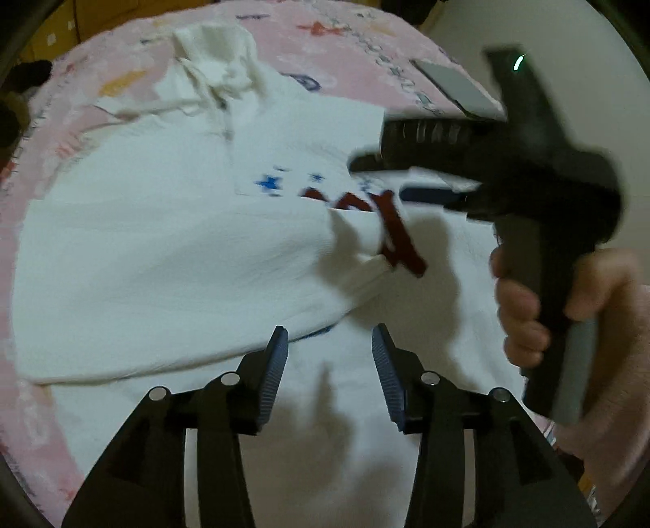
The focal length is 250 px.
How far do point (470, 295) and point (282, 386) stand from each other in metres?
0.21

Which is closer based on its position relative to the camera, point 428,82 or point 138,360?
point 138,360

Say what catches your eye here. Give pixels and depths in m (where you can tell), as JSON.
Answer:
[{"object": "large white hoodie", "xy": [171, 252], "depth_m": 0.193}, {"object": "pink bedspread", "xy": [345, 45]}]

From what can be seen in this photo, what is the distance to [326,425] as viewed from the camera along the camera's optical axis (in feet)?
0.58

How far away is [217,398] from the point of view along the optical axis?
67 millimetres

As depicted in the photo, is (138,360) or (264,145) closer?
(138,360)

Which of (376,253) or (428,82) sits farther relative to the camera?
(428,82)

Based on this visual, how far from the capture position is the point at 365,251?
9.12 inches

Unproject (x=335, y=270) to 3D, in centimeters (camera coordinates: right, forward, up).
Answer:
(0.7, 21.8, -0.2)

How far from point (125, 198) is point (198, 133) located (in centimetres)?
11.3

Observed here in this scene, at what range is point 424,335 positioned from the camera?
0.22m

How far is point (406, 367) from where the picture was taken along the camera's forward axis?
86mm

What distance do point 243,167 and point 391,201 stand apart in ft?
0.53

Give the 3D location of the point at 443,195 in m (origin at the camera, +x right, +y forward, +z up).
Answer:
(0.091, 0.175, 0.056)

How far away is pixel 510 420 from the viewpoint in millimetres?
51

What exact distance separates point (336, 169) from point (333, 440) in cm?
26.4

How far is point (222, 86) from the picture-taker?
25.4cm

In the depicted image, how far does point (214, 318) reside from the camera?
0.608ft
